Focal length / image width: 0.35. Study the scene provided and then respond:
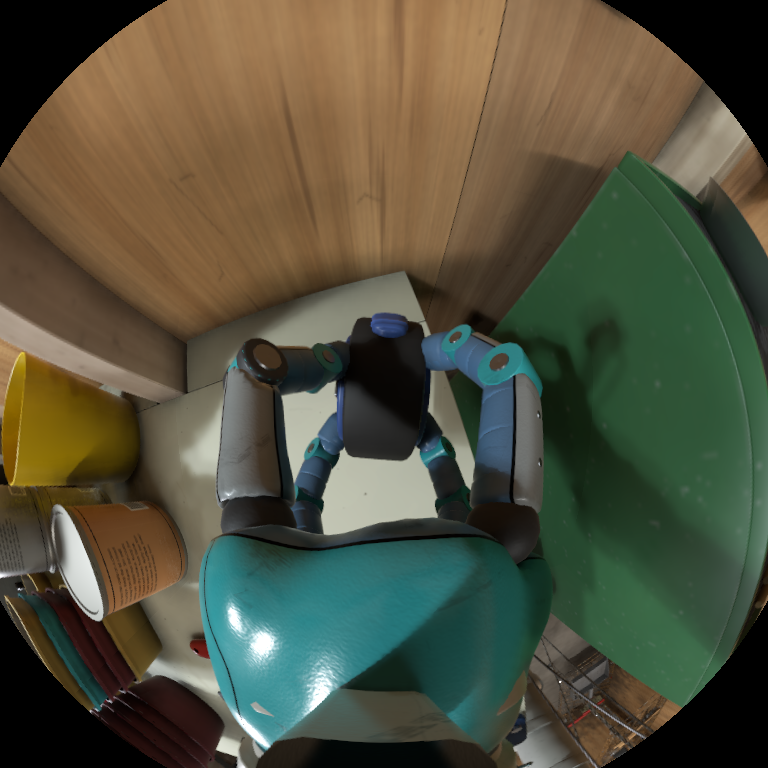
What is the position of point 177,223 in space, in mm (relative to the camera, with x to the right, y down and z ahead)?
(-148, -115, 124)

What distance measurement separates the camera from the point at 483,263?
0.30 m

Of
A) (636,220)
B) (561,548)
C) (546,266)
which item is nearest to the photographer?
(636,220)

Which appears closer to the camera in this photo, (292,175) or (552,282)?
(292,175)

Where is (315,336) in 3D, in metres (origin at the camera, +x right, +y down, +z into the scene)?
(-0.068, -0.047, 0.254)

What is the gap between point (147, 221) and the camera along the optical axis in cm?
10.7

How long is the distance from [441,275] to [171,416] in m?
0.36

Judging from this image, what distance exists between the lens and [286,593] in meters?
0.03

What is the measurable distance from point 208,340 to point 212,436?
0.358 feet

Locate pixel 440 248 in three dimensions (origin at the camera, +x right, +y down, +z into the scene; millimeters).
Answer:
(60, -144, 252)

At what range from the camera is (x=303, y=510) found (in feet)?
0.33

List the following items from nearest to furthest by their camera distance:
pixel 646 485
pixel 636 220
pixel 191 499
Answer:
pixel 636 220
pixel 646 485
pixel 191 499

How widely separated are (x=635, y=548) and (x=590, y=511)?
68mm

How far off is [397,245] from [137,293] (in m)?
0.26

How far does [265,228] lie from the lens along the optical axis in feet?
0.55

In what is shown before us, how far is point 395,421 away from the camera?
104 millimetres

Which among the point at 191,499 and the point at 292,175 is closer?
the point at 292,175

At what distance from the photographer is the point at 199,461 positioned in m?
0.22

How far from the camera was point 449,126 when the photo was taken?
0.381 feet

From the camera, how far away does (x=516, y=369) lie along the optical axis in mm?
61

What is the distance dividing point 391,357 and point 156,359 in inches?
9.93

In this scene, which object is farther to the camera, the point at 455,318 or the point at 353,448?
the point at 455,318
